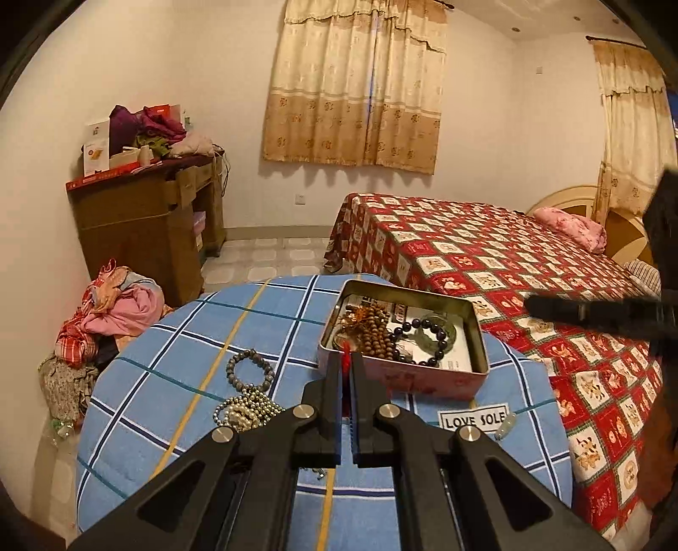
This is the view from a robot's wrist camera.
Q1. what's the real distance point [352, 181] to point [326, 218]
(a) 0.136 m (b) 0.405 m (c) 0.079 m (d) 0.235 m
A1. b

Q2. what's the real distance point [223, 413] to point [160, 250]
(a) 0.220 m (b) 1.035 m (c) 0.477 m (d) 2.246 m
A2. b

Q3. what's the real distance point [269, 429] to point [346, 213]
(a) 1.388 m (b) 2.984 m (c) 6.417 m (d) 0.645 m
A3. a

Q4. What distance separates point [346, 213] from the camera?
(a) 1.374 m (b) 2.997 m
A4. a

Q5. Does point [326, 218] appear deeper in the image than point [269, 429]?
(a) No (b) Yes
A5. b

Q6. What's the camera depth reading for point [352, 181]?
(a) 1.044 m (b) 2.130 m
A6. b

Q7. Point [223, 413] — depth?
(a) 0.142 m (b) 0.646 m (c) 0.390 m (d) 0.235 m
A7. d

